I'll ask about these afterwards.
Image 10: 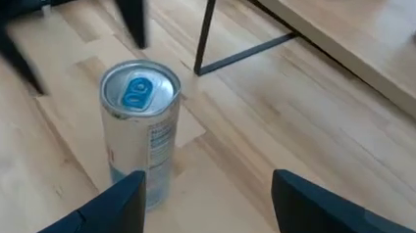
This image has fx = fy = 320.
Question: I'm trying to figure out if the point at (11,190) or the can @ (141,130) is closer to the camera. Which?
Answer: That's the can @ (141,130).

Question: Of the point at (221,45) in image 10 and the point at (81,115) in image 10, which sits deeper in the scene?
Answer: The point at (221,45) in image 10 is more distant.

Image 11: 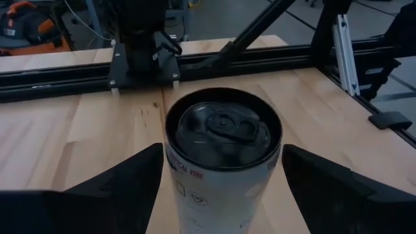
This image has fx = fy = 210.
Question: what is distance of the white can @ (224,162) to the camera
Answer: Its depth is about 83 millimetres.

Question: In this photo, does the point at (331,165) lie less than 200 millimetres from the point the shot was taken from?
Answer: Yes.

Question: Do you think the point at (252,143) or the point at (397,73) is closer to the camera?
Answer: The point at (252,143) sits closer.

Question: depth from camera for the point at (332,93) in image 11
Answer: 384 millimetres or so.

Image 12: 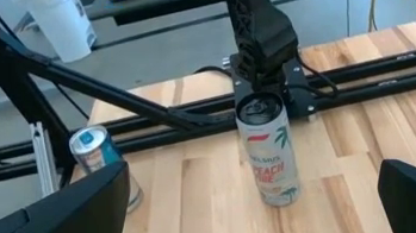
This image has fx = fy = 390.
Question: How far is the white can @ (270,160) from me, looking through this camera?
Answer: It's about 444 millimetres away.

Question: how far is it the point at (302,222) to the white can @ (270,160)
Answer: Just about 103 millimetres.

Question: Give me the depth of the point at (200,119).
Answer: About 637 millimetres from the camera.

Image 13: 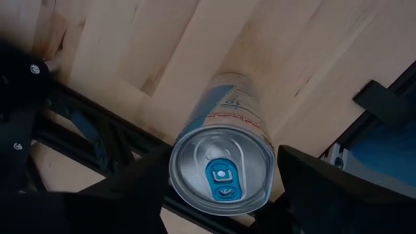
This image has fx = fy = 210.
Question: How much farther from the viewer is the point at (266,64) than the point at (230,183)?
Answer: The gap is 110 millimetres.

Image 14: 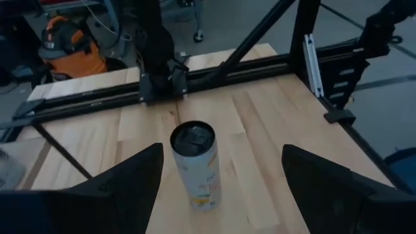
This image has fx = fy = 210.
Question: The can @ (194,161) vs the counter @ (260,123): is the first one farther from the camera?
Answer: No.

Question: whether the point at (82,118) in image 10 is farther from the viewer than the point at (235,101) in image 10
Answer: No.

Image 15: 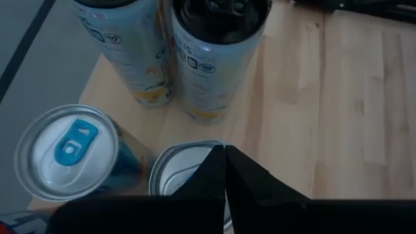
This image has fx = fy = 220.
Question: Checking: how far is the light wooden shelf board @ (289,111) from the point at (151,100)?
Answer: 293 millimetres

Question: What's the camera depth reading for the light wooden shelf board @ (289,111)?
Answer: 432 millimetres or so.

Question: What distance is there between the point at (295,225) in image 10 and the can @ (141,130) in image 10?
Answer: My estimate is 123 millimetres.

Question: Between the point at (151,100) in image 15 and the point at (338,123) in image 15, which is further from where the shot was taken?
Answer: Probably the point at (338,123) in image 15.

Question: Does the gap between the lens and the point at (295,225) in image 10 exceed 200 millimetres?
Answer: No.

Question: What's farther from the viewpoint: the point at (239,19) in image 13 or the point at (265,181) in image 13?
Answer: The point at (239,19) in image 13, it's more distant.

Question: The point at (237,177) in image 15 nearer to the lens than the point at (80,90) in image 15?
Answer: Yes.

